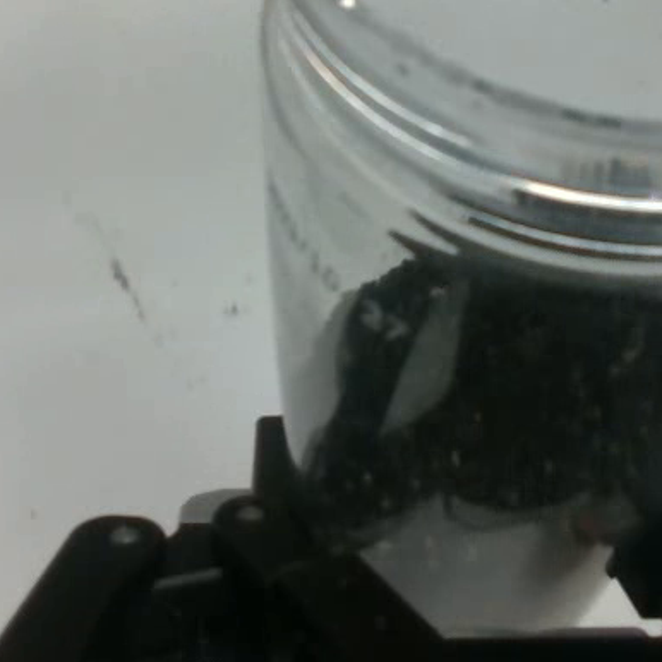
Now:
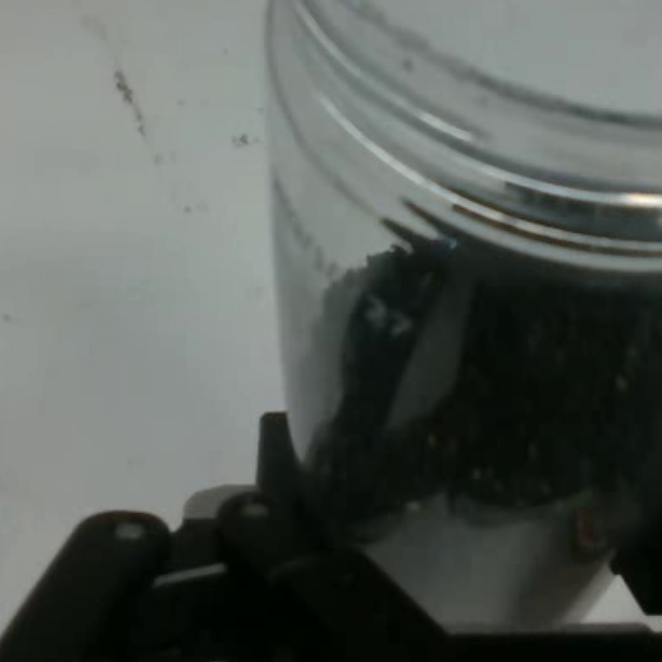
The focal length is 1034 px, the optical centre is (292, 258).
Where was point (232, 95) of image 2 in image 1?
[219, 267]
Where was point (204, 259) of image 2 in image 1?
[209, 431]
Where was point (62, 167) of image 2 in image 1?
[71, 359]
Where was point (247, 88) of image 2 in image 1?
[233, 259]
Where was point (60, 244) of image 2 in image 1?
[76, 435]
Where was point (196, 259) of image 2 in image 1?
[201, 432]
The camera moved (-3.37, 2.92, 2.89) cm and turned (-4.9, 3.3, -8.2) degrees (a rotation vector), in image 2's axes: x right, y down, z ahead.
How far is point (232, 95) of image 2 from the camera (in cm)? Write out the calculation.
Match in image 1: (219, 267)
Lens distortion: small
With the camera's turn undone = (219, 267) rotated by (4.9, -3.3, 8.2) degrees = (164, 164)
Disparity in y = 164 - 95 = 69 px
Pixels from centre = 164 - 258 = -94 px
Depth = (focal length · move down - pixels from centre · move ahead) / disparity = (1034 · 2.92 - (-94) · 2.89) / 69 = (3019.28 - (-271.66)) / 69 = 3290.94 / 69 = 47.7 cm
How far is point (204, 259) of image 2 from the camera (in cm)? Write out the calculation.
Match in image 1: (209, 431)
Lens distortion: small
With the camera's turn undone = (209, 431) rotated by (4.9, -3.3, 8.2) degrees = (132, 325)
Disparity in x = 132 - 204 = -72 px
Pixels from centre = 132 - 292 = -160 px
Depth = (focal length · move right - pixels from centre · move ahead) / disparity = (1034 · (-3.37) - (-160) · 2.89) / (-72) = (-3484.58 - (-462.4)) / (-72) = -3022.18 / (-72) = 42.0 cm
